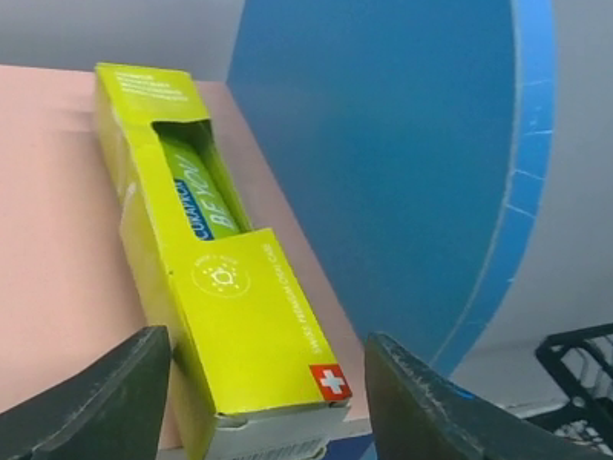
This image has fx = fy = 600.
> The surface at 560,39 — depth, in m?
It's about 0.389 meters away.
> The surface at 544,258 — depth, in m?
It's about 0.550 meters away.
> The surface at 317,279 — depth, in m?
It's about 0.217 meters away.
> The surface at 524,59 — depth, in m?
It's about 0.145 meters away.
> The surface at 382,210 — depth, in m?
It's about 0.191 meters away.
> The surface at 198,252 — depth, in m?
It's about 0.164 meters away.
